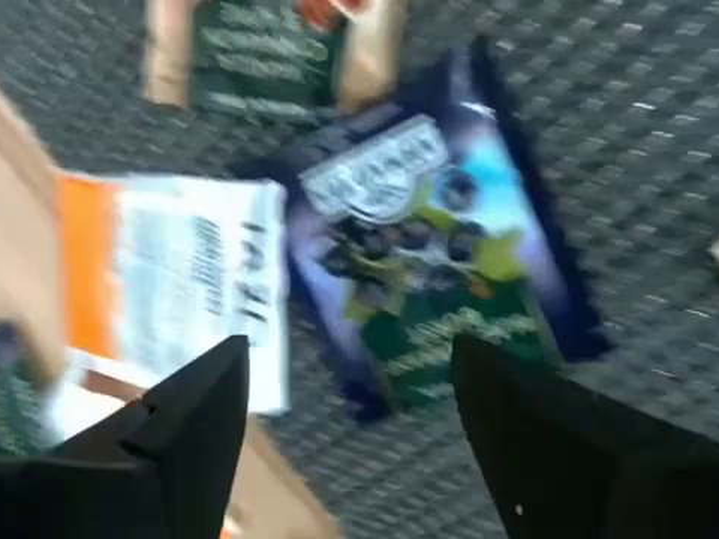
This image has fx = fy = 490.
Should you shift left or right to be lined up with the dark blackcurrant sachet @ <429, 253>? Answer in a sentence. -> Relative to the end effector, the dark blackcurrant sachet @ <429, 253> falls on the right.
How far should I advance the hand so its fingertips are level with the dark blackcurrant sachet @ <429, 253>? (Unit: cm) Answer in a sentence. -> For the fingertips to be even with the dark blackcurrant sachet @ <429, 253>, the arm must advance 1.8 cm.
